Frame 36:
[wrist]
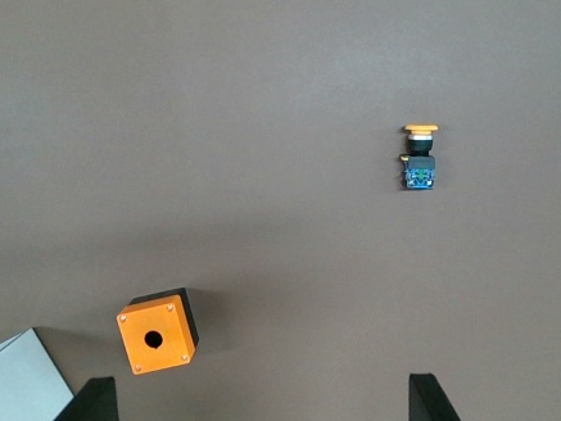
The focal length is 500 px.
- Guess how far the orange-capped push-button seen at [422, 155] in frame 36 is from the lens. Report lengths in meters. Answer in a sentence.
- Seen from the camera, the orange-capped push-button seen at [422, 155] in frame 36 lies at a depth of 0.590 m.
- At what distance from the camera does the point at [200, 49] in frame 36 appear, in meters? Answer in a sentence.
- The point at [200, 49] in frame 36 is at a depth of 0.604 m.
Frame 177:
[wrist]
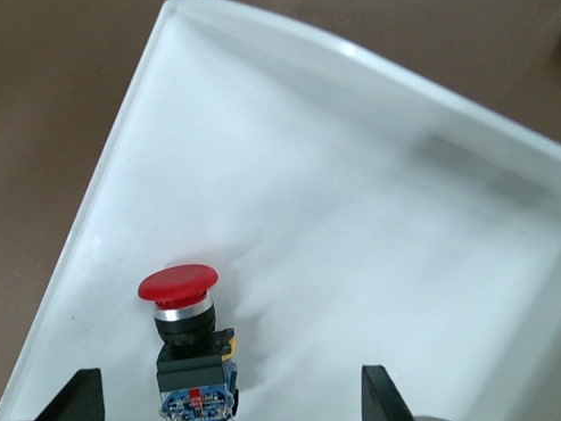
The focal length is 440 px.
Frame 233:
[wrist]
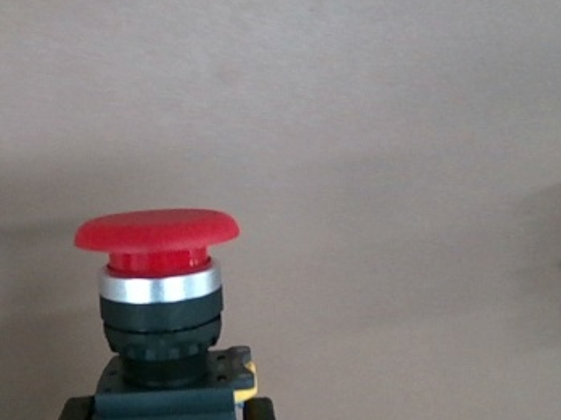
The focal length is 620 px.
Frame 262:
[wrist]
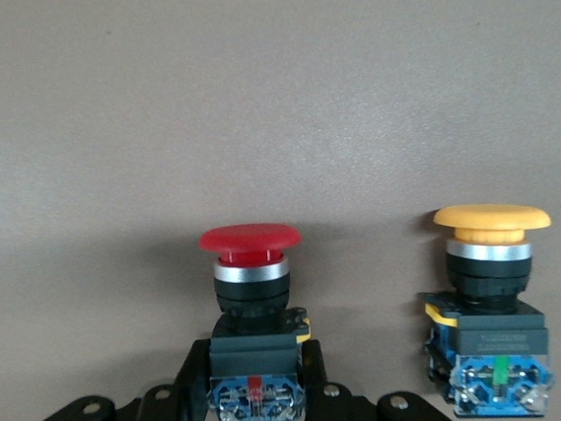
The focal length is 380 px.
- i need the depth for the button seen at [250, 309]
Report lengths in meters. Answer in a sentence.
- Looking through the camera, the button seen at [250, 309] is about 0.141 m away.
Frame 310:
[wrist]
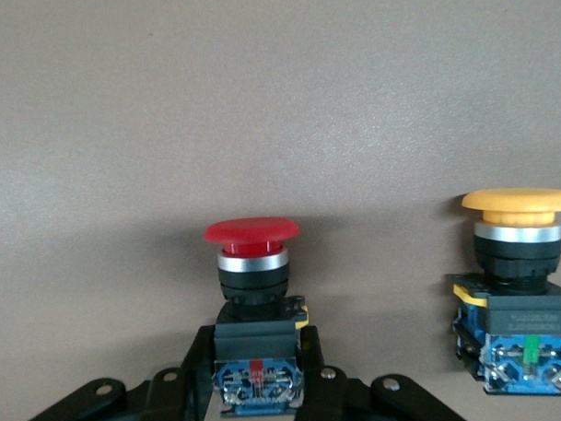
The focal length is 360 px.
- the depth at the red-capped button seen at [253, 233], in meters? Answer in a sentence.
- The estimated depth of the red-capped button seen at [253, 233] from the camera is 0.138 m.
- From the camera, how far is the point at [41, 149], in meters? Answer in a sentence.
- The depth of the point at [41, 149] is 0.170 m.
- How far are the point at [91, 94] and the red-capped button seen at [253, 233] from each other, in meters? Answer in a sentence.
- A string stretched from the point at [91, 94] to the red-capped button seen at [253, 233] would measure 0.105 m.
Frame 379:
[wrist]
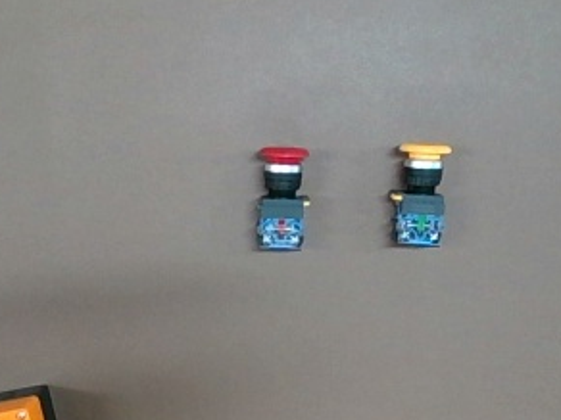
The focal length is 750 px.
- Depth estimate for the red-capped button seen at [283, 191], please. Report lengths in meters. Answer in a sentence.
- The red-capped button seen at [283, 191] lies at roughly 0.579 m from the camera.
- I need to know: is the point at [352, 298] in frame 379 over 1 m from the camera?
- No
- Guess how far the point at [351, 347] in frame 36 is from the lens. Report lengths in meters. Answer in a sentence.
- From the lens, the point at [351, 347] in frame 36 is about 0.660 m away.
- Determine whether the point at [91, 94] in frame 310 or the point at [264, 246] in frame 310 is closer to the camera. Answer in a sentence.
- Measured from the camera, the closer of the point at [91, 94] in frame 310 and the point at [264, 246] in frame 310 is the point at [264, 246] in frame 310.
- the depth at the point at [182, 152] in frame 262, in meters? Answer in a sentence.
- The point at [182, 152] in frame 262 sits 0.164 m from the camera.
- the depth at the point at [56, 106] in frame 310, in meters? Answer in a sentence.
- Relative to the camera, the point at [56, 106] in frame 310 sits at a depth of 0.168 m.
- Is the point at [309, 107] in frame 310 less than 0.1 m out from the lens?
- No
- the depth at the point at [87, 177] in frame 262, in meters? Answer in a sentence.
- From where the picture was taken, the point at [87, 177] in frame 262 is about 0.165 m away.
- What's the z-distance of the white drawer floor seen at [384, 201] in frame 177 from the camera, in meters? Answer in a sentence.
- The range from the camera to the white drawer floor seen at [384, 201] in frame 177 is 0.232 m.
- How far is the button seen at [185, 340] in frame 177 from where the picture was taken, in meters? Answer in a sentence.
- The button seen at [185, 340] in frame 177 is at a depth of 0.208 m.
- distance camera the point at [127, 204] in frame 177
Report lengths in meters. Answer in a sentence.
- The point at [127, 204] in frame 177 sits 0.227 m from the camera.
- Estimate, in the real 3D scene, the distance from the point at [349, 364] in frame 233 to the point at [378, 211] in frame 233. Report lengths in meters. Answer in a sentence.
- Between the point at [349, 364] in frame 233 and the point at [378, 211] in frame 233, the distance is 0.074 m.
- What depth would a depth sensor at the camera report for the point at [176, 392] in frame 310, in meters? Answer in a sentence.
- The camera is separated from the point at [176, 392] in frame 310 by 0.107 m.
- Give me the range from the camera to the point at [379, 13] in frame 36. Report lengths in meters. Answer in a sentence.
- In camera coordinates, the point at [379, 13] in frame 36 has a depth of 0.590 m.
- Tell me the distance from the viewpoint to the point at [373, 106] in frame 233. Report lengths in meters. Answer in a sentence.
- The distance between the lens and the point at [373, 106] in frame 233 is 0.284 m.
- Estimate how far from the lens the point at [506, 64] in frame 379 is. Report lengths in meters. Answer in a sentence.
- The point at [506, 64] in frame 379 appears at a camera distance of 0.599 m.
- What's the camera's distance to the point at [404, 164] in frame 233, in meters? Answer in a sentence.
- The distance from the camera to the point at [404, 164] in frame 233 comes out to 0.292 m.
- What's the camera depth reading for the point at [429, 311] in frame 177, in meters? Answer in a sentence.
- The point at [429, 311] in frame 177 is at a depth of 0.241 m.
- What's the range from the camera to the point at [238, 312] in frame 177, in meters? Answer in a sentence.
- The point at [238, 312] in frame 177 is at a depth of 0.239 m.
